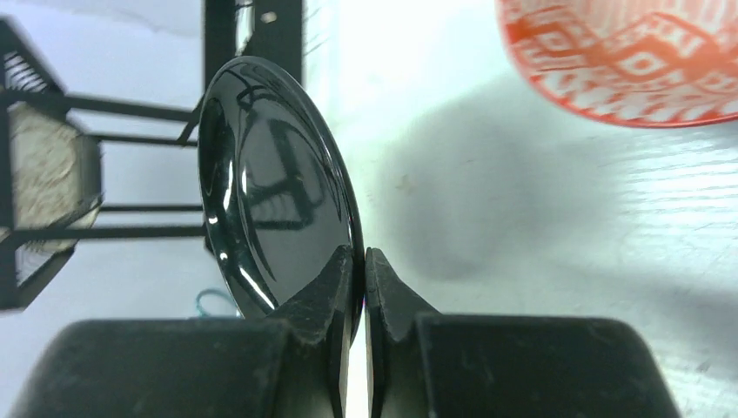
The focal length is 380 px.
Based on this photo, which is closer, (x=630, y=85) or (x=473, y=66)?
(x=630, y=85)

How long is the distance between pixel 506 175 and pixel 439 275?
0.078 metres

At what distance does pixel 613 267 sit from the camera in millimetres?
151

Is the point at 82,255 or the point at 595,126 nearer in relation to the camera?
the point at 595,126

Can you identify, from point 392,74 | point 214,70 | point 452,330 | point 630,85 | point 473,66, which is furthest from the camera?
point 214,70

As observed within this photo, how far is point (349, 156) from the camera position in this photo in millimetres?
335

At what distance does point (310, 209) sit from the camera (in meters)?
0.171

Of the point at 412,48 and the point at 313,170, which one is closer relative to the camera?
the point at 313,170

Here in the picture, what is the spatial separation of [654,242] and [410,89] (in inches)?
6.84

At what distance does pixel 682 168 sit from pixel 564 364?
0.141 m

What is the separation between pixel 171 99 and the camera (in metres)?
0.705

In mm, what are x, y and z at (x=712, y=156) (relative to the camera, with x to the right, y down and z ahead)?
(116, -17, 125)

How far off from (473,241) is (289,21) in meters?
0.262

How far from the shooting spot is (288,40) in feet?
1.121

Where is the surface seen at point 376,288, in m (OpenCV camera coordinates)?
(0.003, 0.021, 0.099)

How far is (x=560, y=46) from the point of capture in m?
0.127

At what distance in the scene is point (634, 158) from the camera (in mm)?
144

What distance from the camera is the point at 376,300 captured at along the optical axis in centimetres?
9.1

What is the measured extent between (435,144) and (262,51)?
189 mm

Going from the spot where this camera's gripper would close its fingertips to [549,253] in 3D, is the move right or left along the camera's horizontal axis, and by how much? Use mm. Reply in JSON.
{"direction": "right", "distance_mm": 88}

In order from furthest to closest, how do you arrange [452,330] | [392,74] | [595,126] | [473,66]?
[392,74], [473,66], [595,126], [452,330]

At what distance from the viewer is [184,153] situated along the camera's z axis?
0.711 meters

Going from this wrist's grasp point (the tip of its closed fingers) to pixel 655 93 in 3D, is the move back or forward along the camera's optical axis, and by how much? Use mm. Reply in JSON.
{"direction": "back", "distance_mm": 40}

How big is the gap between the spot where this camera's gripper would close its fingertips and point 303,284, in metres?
0.052

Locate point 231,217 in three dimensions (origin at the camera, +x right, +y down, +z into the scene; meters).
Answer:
(-0.082, 0.005, 0.231)

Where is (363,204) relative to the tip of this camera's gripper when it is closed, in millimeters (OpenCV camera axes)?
(1, -22, 167)

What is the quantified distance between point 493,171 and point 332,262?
0.118 metres
